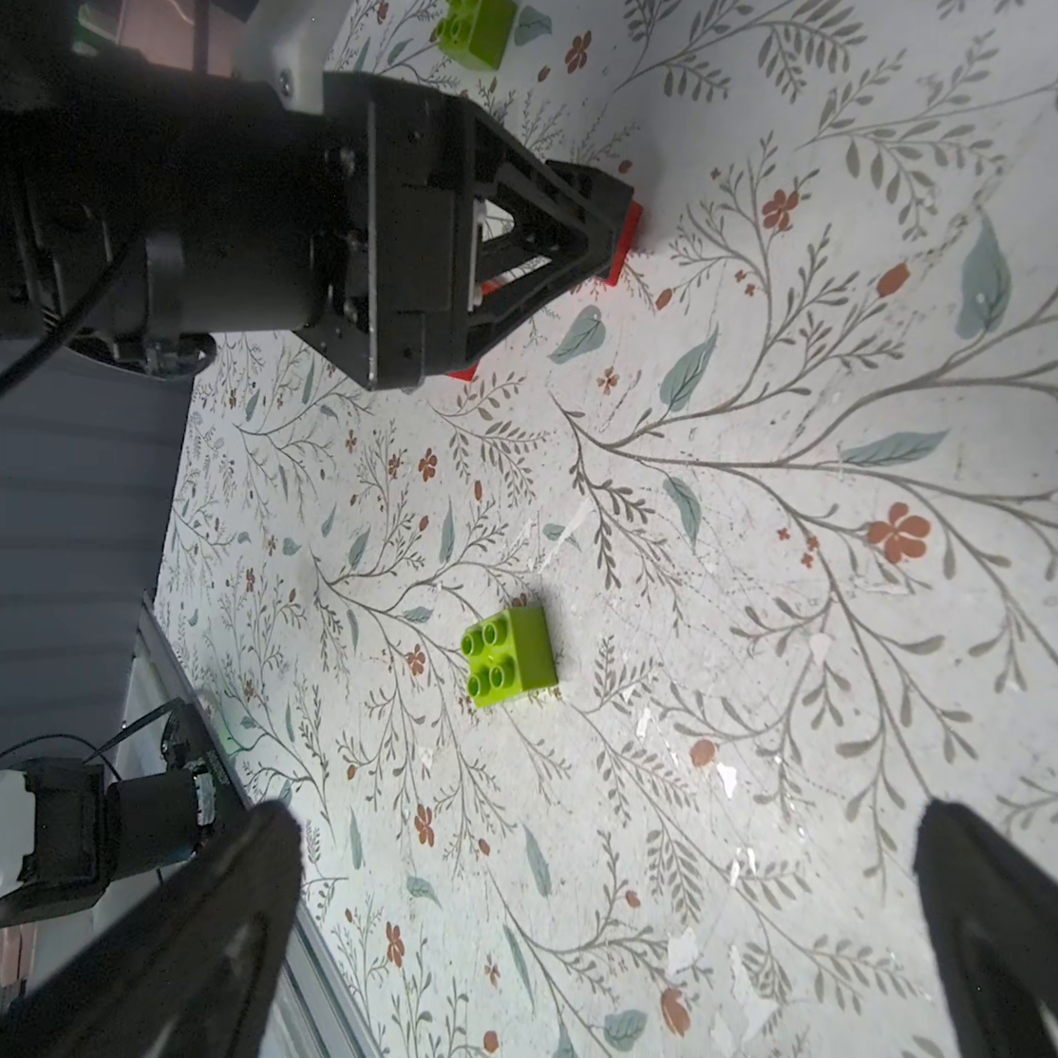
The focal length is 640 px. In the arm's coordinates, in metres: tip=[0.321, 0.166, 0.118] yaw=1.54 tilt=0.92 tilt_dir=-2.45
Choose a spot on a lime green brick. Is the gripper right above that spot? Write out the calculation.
Lime green brick: at (507, 651)
Going straight down, the gripper lands at: (883, 730)
Error right in the picture ≈ -0.142 m
Error up in the picture ≈ 0.014 m
Picture right, in the arm's axes = (cos(yaw), sin(yaw)) = (cos(1.54), sin(1.54)) = (0.031, 1.000)
Picture up, in the arm's axes = (-sin(yaw), cos(yaw)) = (-1.000, 0.031)
Move = error right · picture right + error up · picture up = -0.142 · (0.031, 1.000) + 0.014 · (-1.000, 0.031) = (-0.018, -0.142) m
New position = tip + move = (0.321, 0.166) + (-0.018, -0.142) = (0.303, 0.024) m
Distance to move = √((-0.018)² + (-0.142)²) = 0.143 m
Lined up (within 0.02 m)? 0.143 ≥ 0.02, so no
